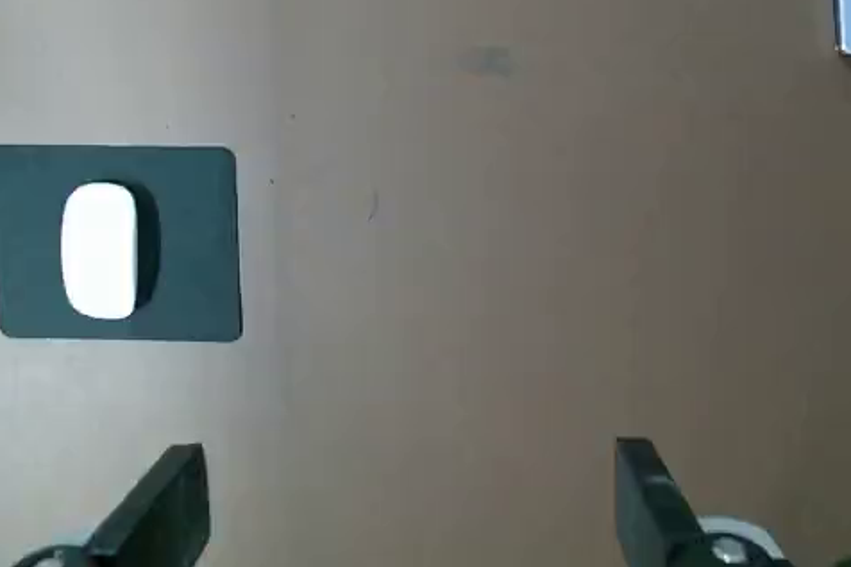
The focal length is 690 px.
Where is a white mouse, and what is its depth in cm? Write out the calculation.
Pixel: (101, 217)
Edges: (99, 183), (99, 317)
Size in the image = 317 − 183 = 134 px
Actual size ≈ 11.0 cm
Distance from the camera = focal length × actual size / size in the image = 690 × 11.0 / 134 = 56.6 cm
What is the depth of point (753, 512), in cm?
59.4
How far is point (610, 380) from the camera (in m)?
0.581
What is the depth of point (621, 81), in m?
0.548
